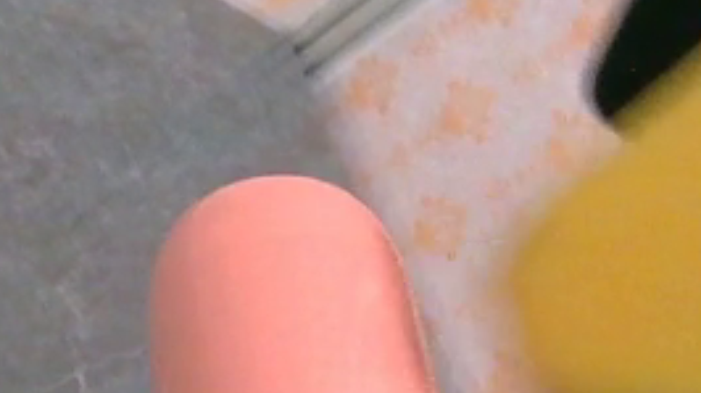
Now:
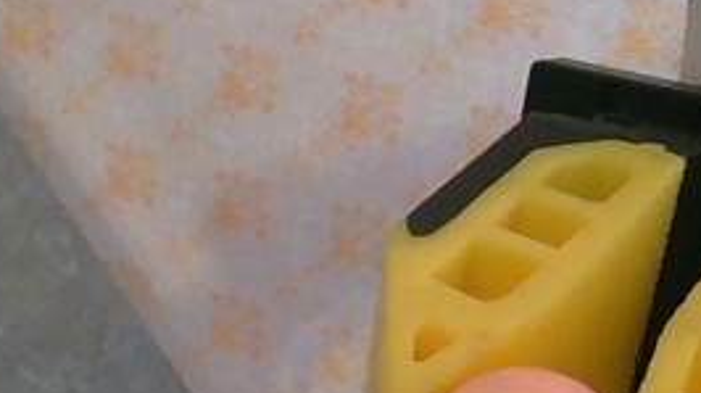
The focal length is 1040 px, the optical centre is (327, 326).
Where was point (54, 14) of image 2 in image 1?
[468, 221]
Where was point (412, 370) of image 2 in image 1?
moved
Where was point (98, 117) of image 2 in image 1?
[491, 324]
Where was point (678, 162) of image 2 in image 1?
moved
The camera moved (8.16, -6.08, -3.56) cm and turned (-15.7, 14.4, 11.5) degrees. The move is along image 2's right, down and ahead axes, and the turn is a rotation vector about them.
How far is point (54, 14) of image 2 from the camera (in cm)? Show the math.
Same point in image 1: (468, 221)
Lens distortion: small
Without the rotation = (468, 221) rotated by (15.7, -14.4, -11.5) degrees = (150, -84)
Disparity in y = -84 - 14 = -98 px
Pixels from centre = -84 - 326 = -410 px
Depth = (focal length × move down - pixels from centre × move ahead) / disparity = (1040 × (-6.08) - (-410) × (-3.56)) / (-98) = (-6323.2 - 1459.6) / (-98) = -7782.8 / (-98) = 79.4 cm
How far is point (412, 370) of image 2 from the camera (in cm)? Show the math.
Same point in image 1: it moved, so can't triangulate
Depth by eye ≈ 11.4 cm
